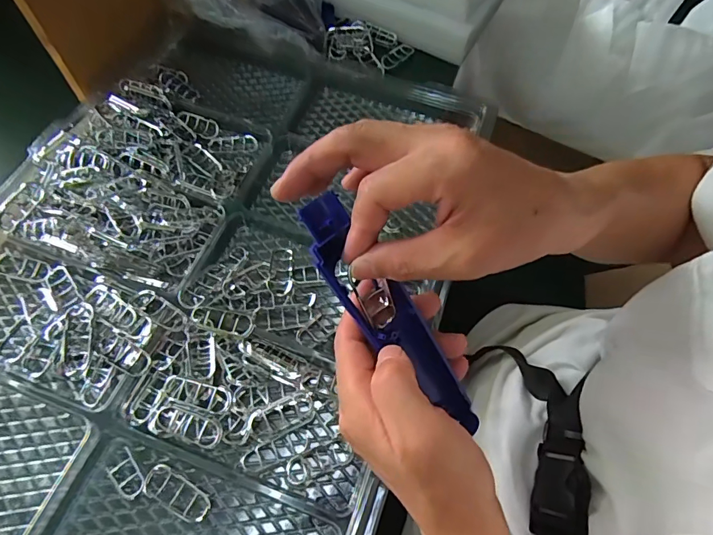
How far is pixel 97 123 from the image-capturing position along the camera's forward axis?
459 millimetres

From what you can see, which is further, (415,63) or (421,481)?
(415,63)

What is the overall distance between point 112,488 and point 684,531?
0.369m

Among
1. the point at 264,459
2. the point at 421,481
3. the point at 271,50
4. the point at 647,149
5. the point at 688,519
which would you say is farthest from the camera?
the point at 647,149

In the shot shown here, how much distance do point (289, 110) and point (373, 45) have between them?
0.498 ft

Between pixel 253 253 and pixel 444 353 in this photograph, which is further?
pixel 253 253

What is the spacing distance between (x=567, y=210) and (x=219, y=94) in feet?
1.452

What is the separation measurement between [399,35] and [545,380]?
18.00 inches

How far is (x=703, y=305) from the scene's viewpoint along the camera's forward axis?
257 millimetres

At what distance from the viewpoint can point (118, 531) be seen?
314 mm

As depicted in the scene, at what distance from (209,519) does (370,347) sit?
18.8cm

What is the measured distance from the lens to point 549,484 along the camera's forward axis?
29.8cm

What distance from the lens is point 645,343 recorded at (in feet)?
0.924

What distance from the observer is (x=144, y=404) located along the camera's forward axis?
0.347 m

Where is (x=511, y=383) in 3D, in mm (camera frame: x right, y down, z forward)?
(128, 95, 360)

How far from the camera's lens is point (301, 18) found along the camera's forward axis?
1.765 ft

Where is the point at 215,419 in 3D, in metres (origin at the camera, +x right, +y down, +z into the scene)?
(-0.110, 0.119, 0.341)

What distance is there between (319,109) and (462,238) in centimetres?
34.8

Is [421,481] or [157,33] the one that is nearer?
[421,481]

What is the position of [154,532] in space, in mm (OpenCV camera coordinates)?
(-146, 191, 316)

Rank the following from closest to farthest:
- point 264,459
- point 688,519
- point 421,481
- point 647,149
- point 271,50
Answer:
point 421,481 → point 688,519 → point 264,459 → point 271,50 → point 647,149

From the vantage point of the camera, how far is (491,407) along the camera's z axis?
0.366m

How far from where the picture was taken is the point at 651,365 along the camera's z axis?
276 mm
